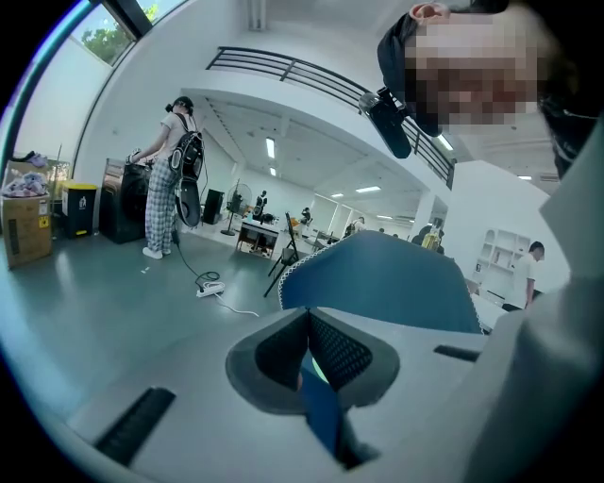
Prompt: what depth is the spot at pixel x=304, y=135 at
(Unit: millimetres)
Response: That's 2723 mm.

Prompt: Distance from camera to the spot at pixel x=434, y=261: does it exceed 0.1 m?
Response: yes

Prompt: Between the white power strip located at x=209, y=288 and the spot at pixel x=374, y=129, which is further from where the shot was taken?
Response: Probably the spot at pixel x=374, y=129.

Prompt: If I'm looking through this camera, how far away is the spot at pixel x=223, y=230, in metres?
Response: The depth is 3.553 m.

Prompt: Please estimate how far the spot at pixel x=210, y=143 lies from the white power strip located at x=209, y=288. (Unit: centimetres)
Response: approx 420.1 cm

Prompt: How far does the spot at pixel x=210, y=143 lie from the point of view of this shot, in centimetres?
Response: It's 315.0 cm away.

